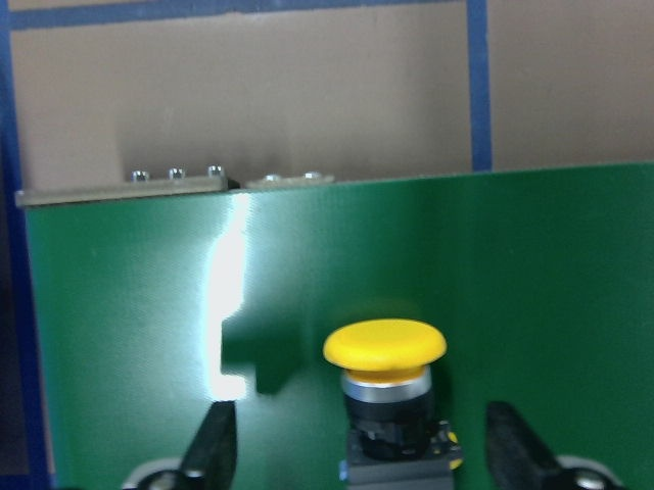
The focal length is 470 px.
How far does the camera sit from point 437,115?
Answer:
0.24 m
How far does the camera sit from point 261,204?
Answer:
0.17 m
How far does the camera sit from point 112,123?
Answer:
0.24 m
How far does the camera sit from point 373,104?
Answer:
0.24 m
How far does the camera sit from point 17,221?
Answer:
0.24 m
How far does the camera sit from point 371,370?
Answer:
0.16 m
